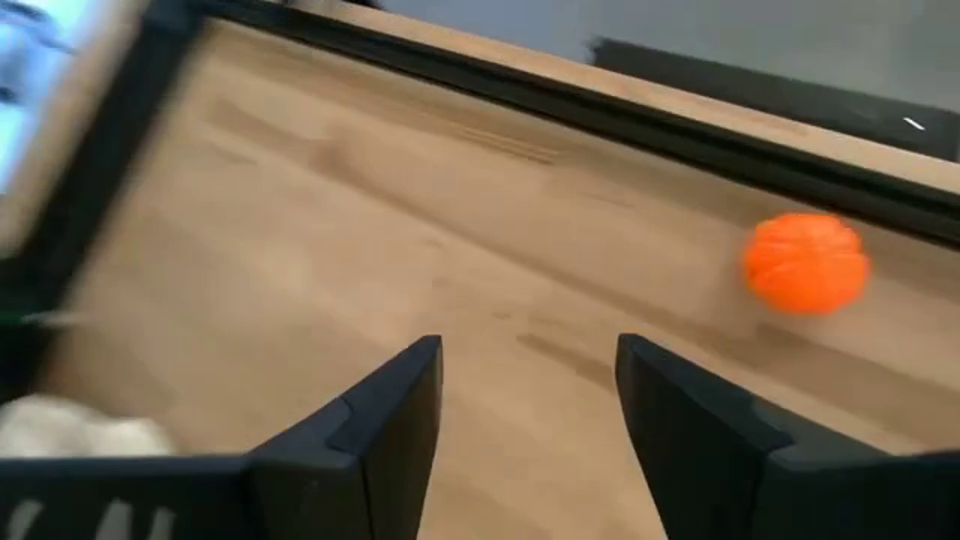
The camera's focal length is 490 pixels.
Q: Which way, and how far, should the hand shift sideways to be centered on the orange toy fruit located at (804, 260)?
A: 0.142 meters right
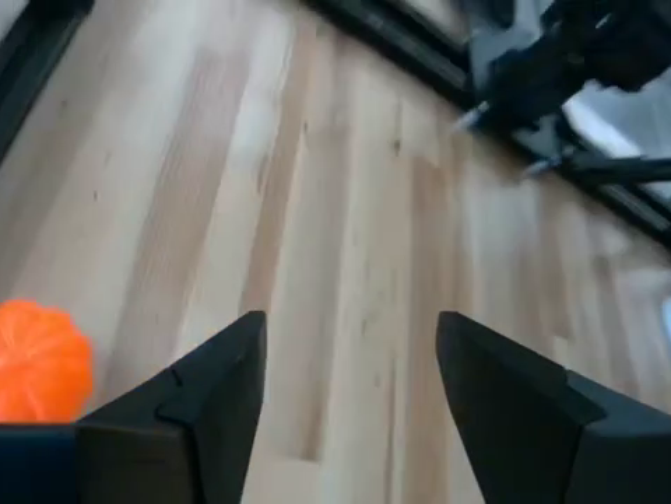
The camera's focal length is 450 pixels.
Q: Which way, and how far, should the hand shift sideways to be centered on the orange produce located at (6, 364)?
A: 0.108 meters left
